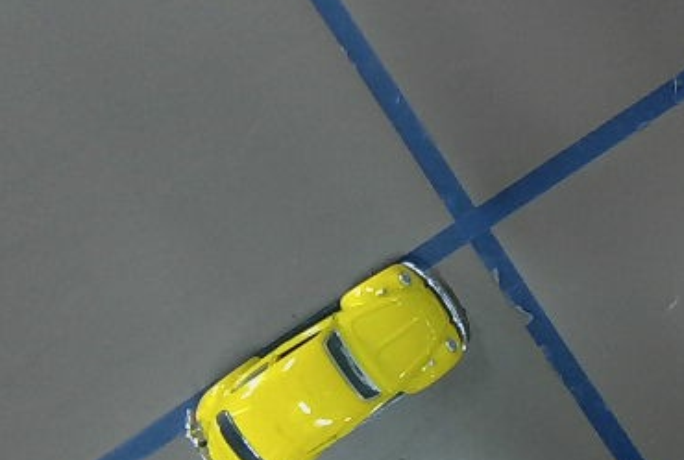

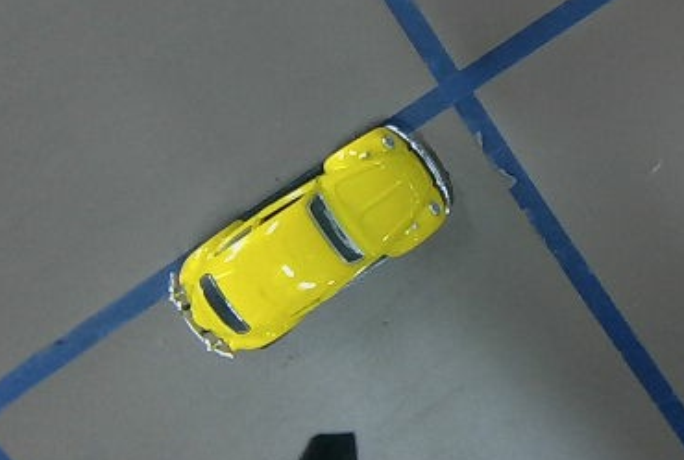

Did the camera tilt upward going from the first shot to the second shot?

no

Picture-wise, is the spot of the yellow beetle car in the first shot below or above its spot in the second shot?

below

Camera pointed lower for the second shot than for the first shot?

yes

